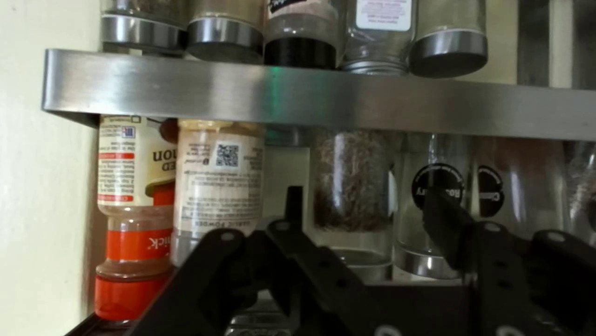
Q1. Trimming the picture from its left side, which would disappear sooner: the spice bottle at 220,145 or the dried herb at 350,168?
A1. The spice bottle.

Q2. A hand sweeping in sideways from the left side of the frame would come level with which one first, the dried herb or the spice bottle at 220,145?
A2. The spice bottle.

